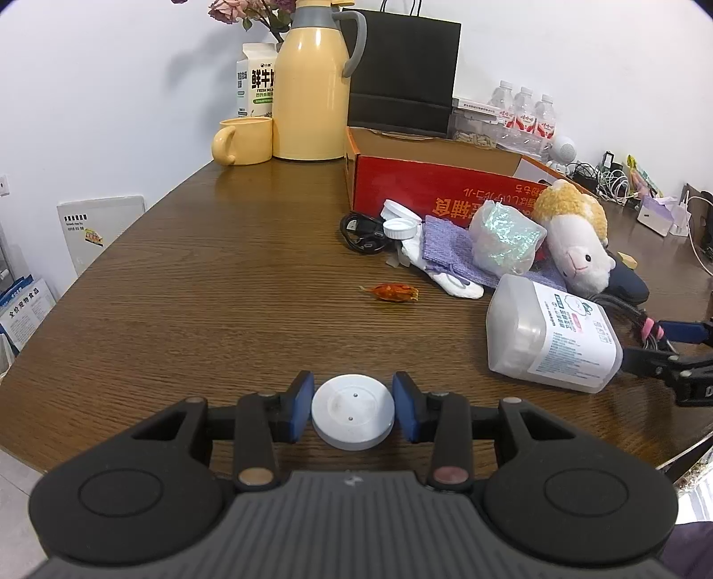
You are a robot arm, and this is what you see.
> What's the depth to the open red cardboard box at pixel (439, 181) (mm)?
324 millimetres
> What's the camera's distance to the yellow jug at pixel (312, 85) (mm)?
470 millimetres
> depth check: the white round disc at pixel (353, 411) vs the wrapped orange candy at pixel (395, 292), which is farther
the wrapped orange candy
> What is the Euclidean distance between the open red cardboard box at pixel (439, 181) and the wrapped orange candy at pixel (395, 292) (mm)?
161 millimetres
